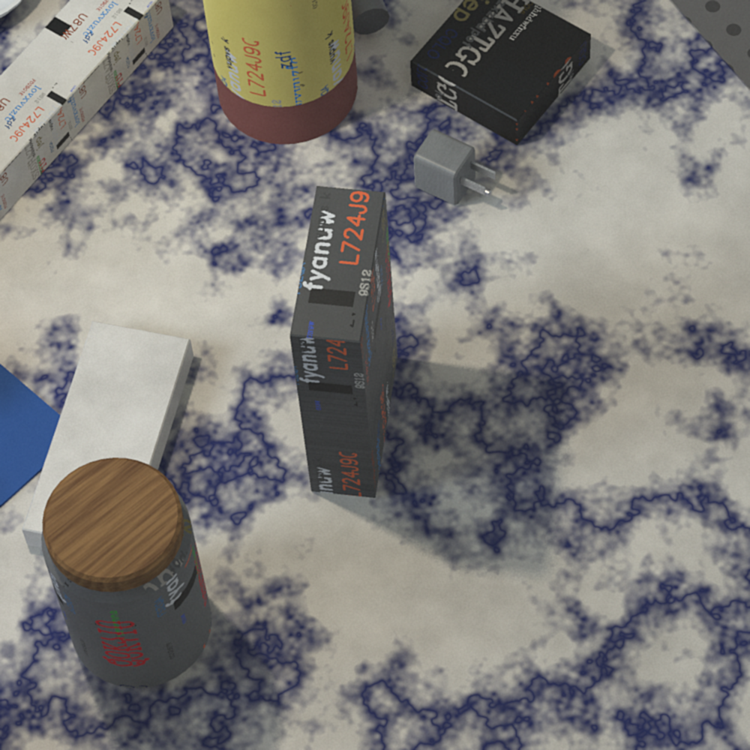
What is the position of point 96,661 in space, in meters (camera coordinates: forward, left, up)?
(1.490, 0.152, -0.156)

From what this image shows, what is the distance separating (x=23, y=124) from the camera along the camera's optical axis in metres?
1.66

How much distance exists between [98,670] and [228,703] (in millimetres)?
74

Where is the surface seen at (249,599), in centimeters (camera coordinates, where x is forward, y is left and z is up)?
(153.9, 7.1, -12.7)

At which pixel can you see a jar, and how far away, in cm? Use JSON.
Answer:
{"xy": [126, 572], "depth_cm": 139.9}

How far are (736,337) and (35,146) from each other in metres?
0.44

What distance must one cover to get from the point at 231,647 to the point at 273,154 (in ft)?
1.09

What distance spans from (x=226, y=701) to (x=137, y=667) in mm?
57

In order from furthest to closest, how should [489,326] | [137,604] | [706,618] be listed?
[489,326]
[706,618]
[137,604]

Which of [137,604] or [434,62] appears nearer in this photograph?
[137,604]

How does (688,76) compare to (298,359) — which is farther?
(688,76)

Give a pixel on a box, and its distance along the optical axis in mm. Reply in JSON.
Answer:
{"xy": [501, 63], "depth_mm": 1684}

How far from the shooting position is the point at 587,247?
164.6 centimetres

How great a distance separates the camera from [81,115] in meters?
1.70

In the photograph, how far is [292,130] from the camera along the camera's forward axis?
1681 mm

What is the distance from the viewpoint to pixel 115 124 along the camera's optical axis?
1707mm

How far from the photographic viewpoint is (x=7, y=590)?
1548mm

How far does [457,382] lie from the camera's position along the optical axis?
1603 mm

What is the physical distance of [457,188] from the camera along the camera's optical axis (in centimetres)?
164.8
